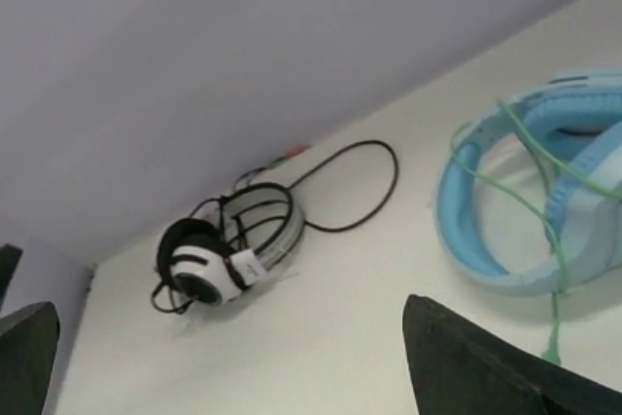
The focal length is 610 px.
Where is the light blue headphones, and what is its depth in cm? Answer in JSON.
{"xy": [607, 122], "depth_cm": 45.9}
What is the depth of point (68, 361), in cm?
101.4
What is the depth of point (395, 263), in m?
0.626
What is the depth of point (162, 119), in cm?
86.8
